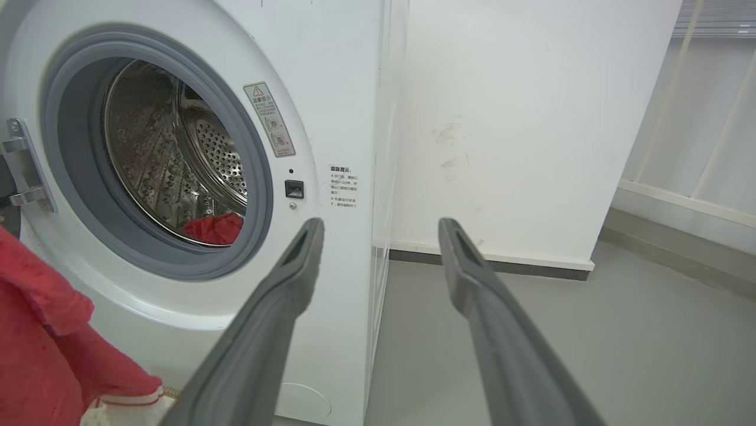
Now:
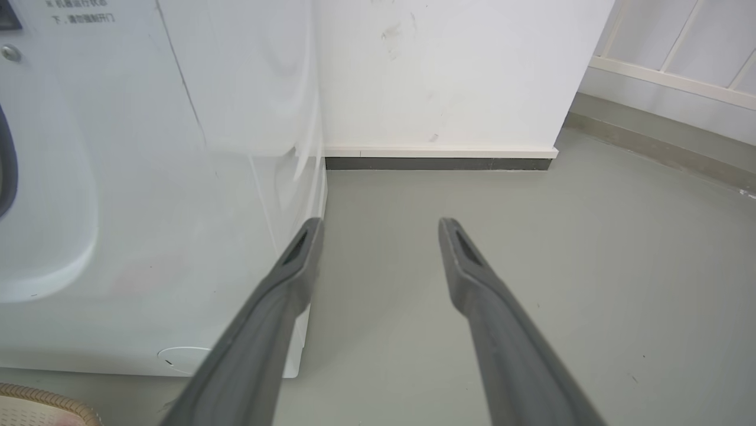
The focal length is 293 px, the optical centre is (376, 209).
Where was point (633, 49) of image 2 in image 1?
[664, 177]
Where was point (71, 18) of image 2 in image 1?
[338, 203]
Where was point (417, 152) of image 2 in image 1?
hidden
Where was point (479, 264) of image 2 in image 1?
on the gripper
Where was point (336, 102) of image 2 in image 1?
[403, 209]
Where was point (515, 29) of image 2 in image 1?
[548, 168]
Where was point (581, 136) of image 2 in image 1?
[619, 251]
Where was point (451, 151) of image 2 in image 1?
[495, 255]
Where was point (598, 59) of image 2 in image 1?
[630, 183]
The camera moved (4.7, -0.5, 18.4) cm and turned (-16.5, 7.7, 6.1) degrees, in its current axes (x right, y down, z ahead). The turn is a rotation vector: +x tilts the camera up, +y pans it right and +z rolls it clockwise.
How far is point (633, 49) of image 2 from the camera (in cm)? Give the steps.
Same point in image 1: (664, 177)
Lens distortion: too large to triangulate
Depth by eye ≈ 106.7 cm
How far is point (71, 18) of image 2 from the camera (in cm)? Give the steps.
Same point in image 1: (338, 203)
Lens distortion: too large to triangulate
Depth by eye ≈ 12.4 cm
